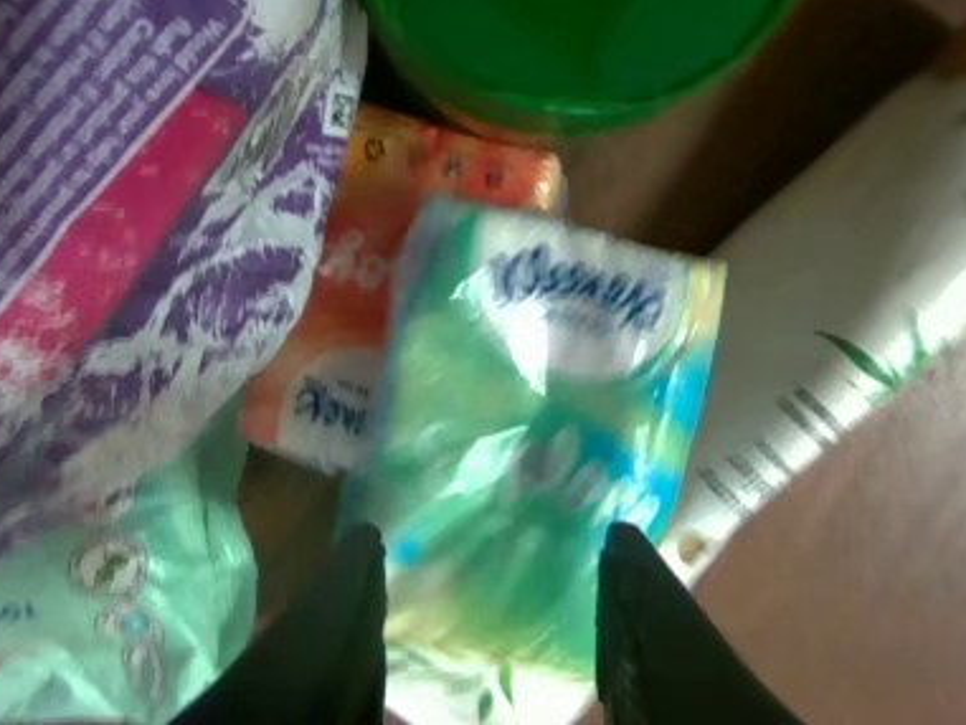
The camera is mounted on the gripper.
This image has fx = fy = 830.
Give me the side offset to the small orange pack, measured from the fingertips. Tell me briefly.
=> It's 0.5 inches to the left.
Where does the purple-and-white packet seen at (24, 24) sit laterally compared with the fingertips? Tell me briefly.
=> Around 1.4 inches to the left.
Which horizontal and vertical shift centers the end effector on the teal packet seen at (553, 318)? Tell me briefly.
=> Roughly 0.4 inches to the right and 0.4 inches up.
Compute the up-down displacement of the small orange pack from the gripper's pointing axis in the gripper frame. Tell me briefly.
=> A correction of 0.9 inches up.
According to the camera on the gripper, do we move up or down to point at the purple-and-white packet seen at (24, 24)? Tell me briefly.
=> Go up.
